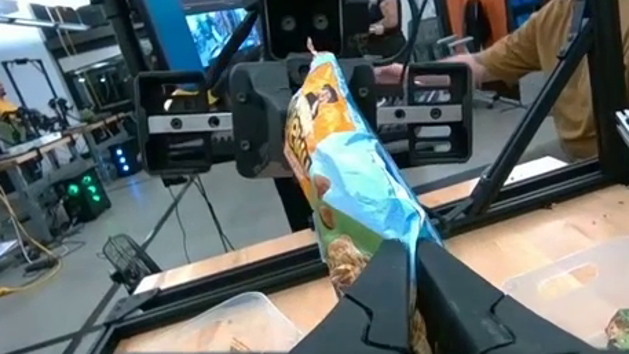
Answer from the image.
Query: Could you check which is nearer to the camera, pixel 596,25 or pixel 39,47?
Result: pixel 596,25
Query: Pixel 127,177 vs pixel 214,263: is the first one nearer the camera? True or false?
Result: false
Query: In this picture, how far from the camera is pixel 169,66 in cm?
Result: 95.3cm
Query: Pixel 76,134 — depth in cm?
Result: 499.7cm
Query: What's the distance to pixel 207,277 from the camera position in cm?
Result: 66.3cm
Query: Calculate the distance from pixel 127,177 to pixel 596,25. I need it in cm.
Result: 574.5cm
